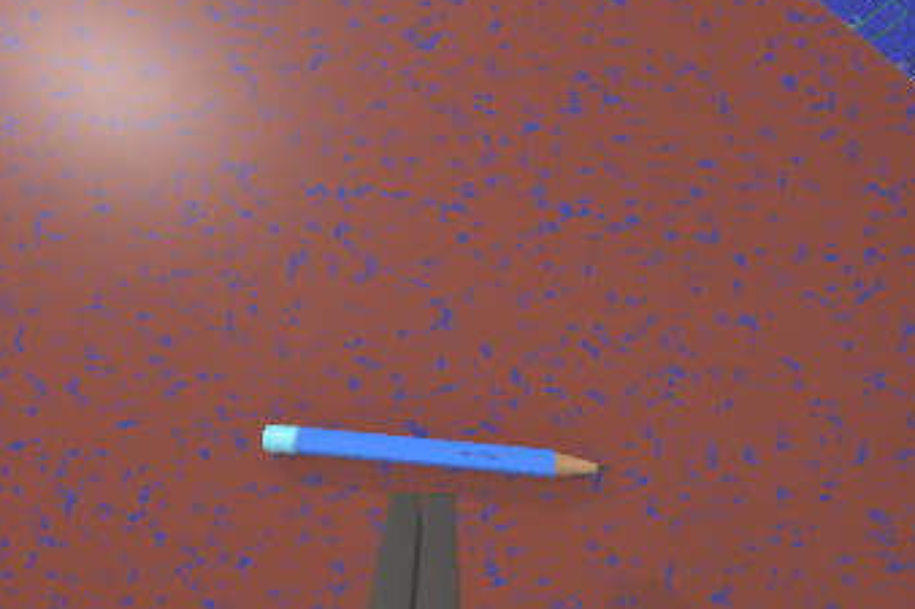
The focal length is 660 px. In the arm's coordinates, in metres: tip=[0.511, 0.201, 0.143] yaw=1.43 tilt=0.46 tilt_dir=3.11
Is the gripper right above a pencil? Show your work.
Pencil: pixel (423, 453)
Going straight down, the gripper lands at: (445, 465)
Gap right in the picture: about -0.008 m
Gap up in the picture: about 0.005 m
Picture right, in the arm's axes = (cos(yaw), sin(yaw)) = (cos(1.43), sin(1.43)) = (0.140, 0.990)
Picture up, in the arm's axes = (-sin(yaw), cos(yaw)) = (-0.990, 0.140)
Move = gap right * picture right + gap up * picture up = -0.008 * (0.140, 0.990) + 0.005 * (-0.990, 0.140) = (-0.006, -0.007) m
Goal = tip + move = (0.511, 0.201) + (-0.006, -0.007) = (0.505, 0.194) m
Distance to move = sqrt((-0.006)^2 + (-0.007)^2) = 0.009 m
Lined up (within 0.02 m)? 0.009 < 0.02, so yes
